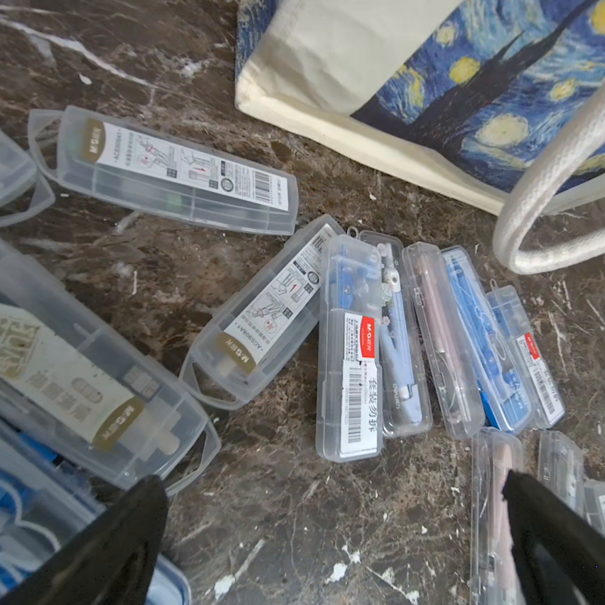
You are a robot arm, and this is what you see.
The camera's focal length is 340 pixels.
How far left/right, up/down and in/out from the fingertips is the canvas bag at (437,89) (inches)?
Answer:
The canvas bag at (437,89) is 2.4 inches to the right, 4.1 inches up and 6.8 inches forward.
if the hand moves 2.8 inches straight ahead, does it still fall short of the frosted plastic compass case at (407,412)
Return a boolean.
Answer:
true
Give the horizontal offset in the image from the fingertips to the frosted plastic compass case at (407,412). (in inches)
Answer:
1.9 inches to the right, more or less.
